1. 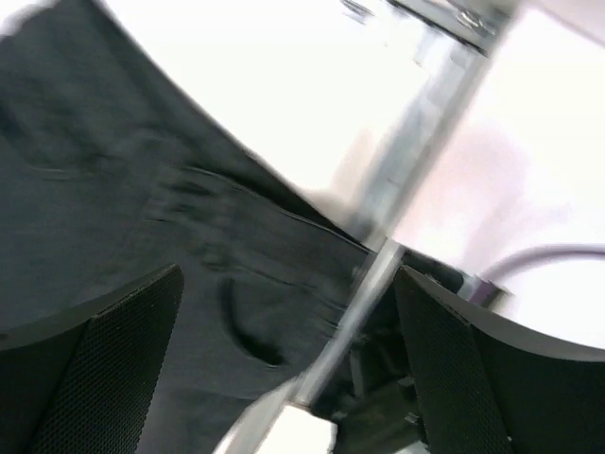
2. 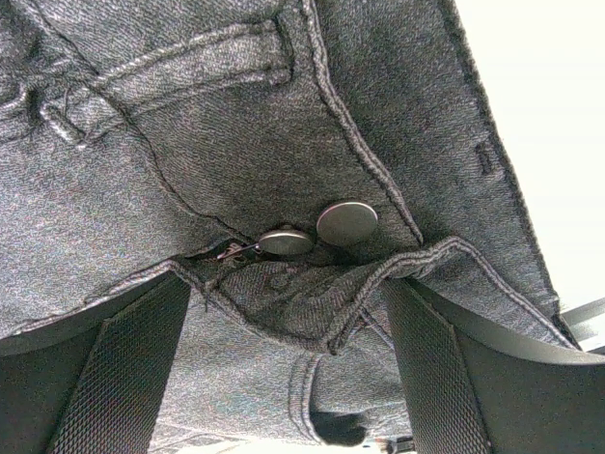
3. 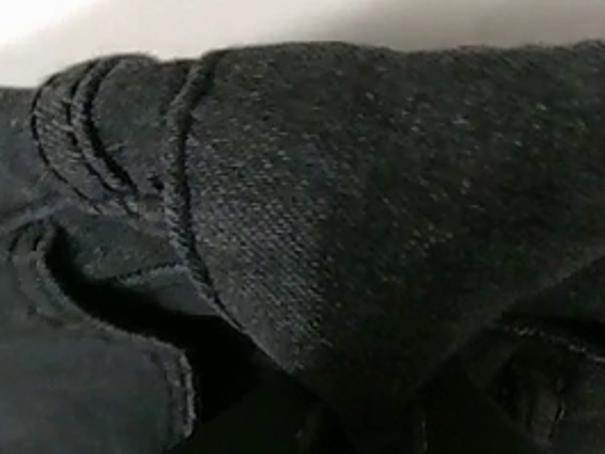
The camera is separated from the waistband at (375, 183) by 11.0 centimetres.
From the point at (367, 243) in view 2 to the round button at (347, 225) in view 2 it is 1.2 centimetres.
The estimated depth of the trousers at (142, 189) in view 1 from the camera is 27.2 centimetres.
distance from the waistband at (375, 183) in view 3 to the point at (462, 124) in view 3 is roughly 1.3 centimetres
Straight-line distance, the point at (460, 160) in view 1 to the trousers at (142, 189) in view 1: 24.4 centimetres.
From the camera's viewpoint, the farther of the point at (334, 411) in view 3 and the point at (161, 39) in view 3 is the point at (161, 39) in view 3.
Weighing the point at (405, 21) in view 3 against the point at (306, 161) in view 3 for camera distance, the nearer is the point at (306, 161) in view 3.
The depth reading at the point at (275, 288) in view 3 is 11.4 centimetres.
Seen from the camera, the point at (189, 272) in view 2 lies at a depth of 12.1 centimetres.
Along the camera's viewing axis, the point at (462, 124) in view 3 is 11.1 centimetres out.
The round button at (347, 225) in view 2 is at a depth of 11.5 centimetres.
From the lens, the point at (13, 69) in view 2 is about 8.8 centimetres away.
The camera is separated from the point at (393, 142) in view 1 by 28.5 centimetres.
